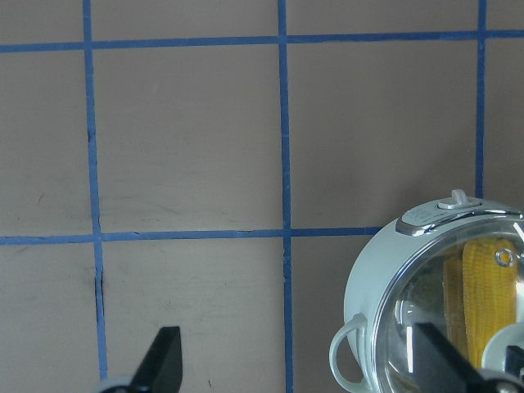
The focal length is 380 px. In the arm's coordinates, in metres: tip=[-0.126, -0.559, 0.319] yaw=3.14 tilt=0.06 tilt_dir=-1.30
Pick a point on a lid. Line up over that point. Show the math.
Lid: at (461, 284)
Where the gripper would land: (278, 232)
Error right in the picture ≈ 0.196 m
Error up in the picture ≈ -0.050 m
Picture right, in the arm's axes = (cos(yaw), sin(yaw)) = (cos(3.14), sin(3.14)) = (-1.000, 0.002)
Picture up, in the arm's axes = (-sin(yaw), cos(yaw)) = (-0.002, -1.000)
Move = error right * picture right + error up * picture up = 0.196 * (-1.000, 0.002) + (-0.050) * (-0.002, -1.000) = (-0.196, 0.050) m
Target = tip + move = (-0.126, -0.559) + (-0.196, 0.050) = (-0.322, -0.509) m
Distance to move = sqrt((-0.196)^2 + 0.050^2) = 0.202 m
Lined up before moving (within 0.02 m)? 0.202 >= 0.02, so no
